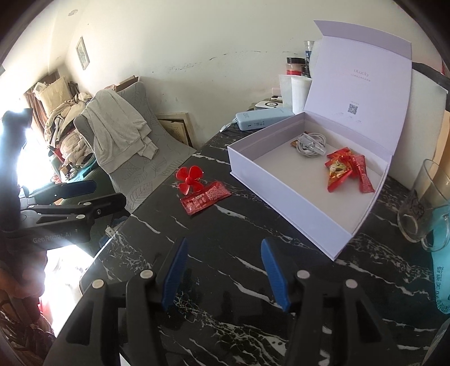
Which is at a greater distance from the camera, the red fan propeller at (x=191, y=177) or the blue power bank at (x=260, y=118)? blue power bank
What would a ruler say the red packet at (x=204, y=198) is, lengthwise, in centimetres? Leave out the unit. 7.5
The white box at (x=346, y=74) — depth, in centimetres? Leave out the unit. 22.2
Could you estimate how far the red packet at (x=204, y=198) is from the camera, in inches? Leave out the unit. 10.7
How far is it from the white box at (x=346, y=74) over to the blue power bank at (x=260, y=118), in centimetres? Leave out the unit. 24.3
